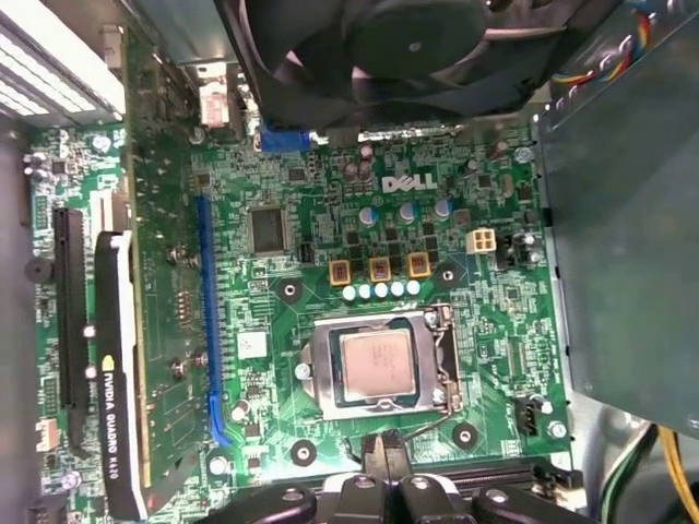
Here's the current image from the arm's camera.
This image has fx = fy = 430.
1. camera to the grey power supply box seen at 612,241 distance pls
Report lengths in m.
about 0.173 meters
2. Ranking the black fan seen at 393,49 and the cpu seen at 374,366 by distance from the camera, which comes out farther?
the cpu
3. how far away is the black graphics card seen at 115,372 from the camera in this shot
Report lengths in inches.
about 5.1 inches
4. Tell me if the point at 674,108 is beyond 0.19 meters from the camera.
no
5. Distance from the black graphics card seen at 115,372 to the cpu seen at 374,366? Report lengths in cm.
about 10.6 centimeters
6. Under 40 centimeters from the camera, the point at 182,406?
yes
